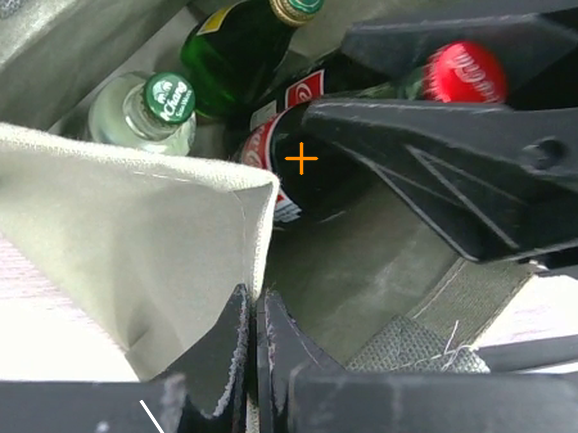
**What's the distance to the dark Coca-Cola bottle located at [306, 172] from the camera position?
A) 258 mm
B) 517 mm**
A)

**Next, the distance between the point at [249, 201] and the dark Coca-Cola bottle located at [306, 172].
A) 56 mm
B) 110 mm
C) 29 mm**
B)

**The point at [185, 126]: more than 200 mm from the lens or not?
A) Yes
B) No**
A)

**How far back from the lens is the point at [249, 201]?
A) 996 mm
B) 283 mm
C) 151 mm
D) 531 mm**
C)

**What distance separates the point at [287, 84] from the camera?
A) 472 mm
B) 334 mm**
B)

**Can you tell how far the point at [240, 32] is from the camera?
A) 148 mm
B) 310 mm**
B)

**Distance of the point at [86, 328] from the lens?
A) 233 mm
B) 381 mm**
B)

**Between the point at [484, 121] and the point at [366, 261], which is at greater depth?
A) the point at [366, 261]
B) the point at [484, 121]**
A)

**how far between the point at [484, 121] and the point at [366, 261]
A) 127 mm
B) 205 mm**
A)

